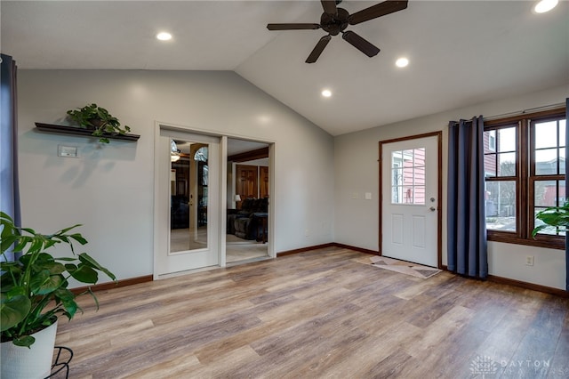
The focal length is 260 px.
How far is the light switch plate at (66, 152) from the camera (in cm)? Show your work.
Edges: (57, 150), (77, 152)
Physical size ≈ 22.0 cm
Size in the image = √((77 - 57)² + (152 - 150)²) = 20 px
Depth = focal length × physical size / size in the image = 260 × 22.0 / 20 = 286.0 cm
